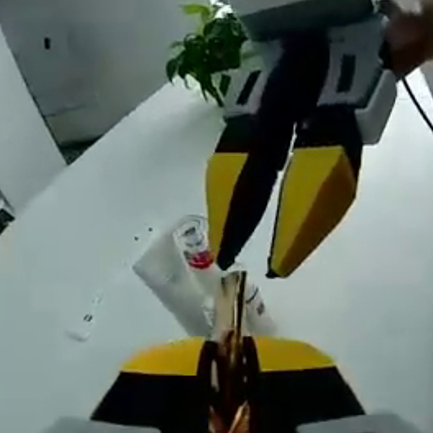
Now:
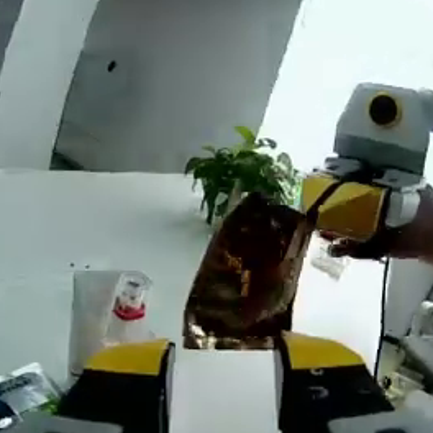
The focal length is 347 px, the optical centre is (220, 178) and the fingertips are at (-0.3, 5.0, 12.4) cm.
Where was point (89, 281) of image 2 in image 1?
[149, 262]
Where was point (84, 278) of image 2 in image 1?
[143, 263]
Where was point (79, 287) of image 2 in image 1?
[145, 274]
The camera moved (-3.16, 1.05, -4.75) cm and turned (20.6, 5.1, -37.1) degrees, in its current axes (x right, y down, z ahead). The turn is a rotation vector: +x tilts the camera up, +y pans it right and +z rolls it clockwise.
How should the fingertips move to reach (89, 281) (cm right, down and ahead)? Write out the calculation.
Same point in image 1: (149, 262)
Lens distortion: too large to triangulate
Depth ≈ 33.0 cm
Right of the camera ≈ -13.6 cm
Down from the camera ≈ 10.6 cm
From the fingertips = (right, down, depth) - fingertips = (-13.6, 10.6, 33.0) - (-0.3, 5.0, 12.4) = (-13.3, 5.6, 20.6) cm
Between the fingers? no
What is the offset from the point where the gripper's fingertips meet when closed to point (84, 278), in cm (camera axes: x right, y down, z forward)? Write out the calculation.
Same point in image 1: (143, 263)
Lens distortion: too large to triangulate
Depth ≈ 32.6 cm
Right of the camera ≈ -14.0 cm
Down from the camera ≈ 10.2 cm
From the fingertips = (right, down, depth) - fingertips = (-14.0, 10.2, 32.6) - (-0.3, 5.0, 12.4) = (-13.7, 5.2, 20.2) cm
Between the fingers? no
